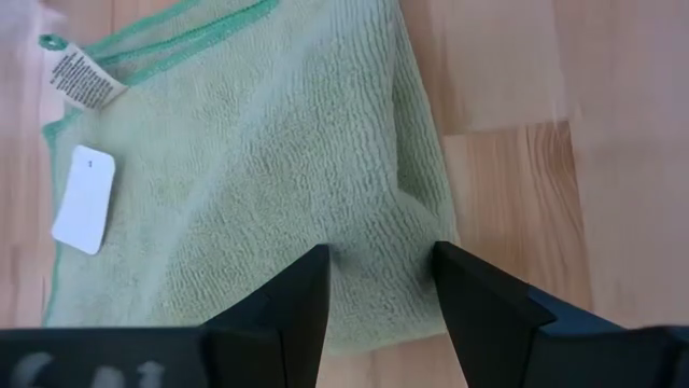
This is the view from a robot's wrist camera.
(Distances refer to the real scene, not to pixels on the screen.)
The estimated distance from the point at (268,154) to the point at (306,87) is 27 mm.
The estimated distance from the point at (284,120) to the point at (612,199) is 115 mm.
The estimated distance from the point at (369,166) to the point at (426,162) is 26 mm.
Measured from the camera, the point at (465,215) is 131 mm away.
The estimated depth of the point at (268,154) from the camera is 127 mm.
Seen from the camera, the point at (306,87) lies at a depth of 121 mm.
